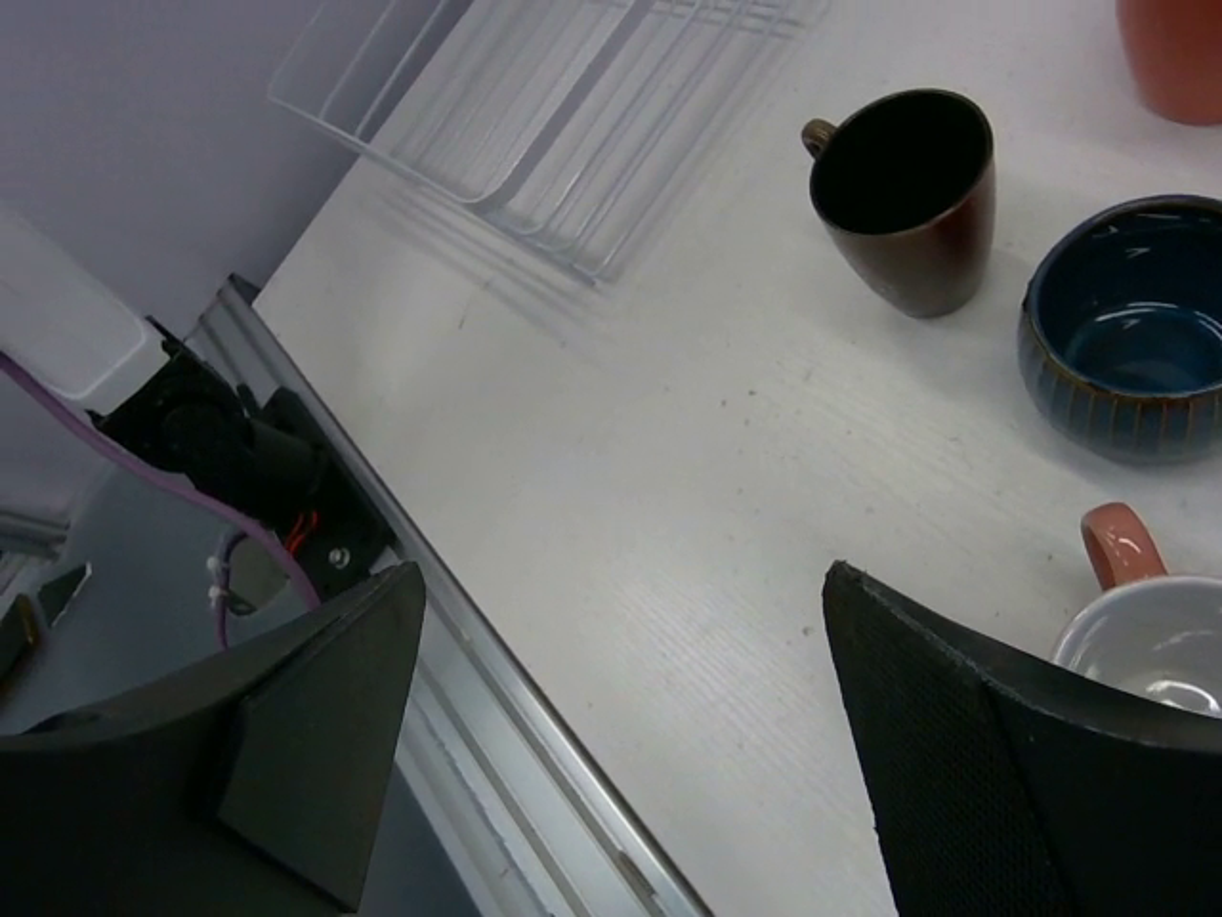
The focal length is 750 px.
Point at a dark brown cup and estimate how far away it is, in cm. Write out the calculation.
Position in the image: (902, 176)
Opposite edges: (891, 96), (923, 316)
Size in pixels = sqrt((923 - 891)^2 + (316 - 96)^2) = 222 px
Physical size ≈ 9.2 cm
Distance = focal length * physical size / size in pixels = 750 * 9.2 / 222 = 31.1 cm
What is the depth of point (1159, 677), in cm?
23.6
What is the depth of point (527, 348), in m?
0.475
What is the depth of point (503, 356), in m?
0.485
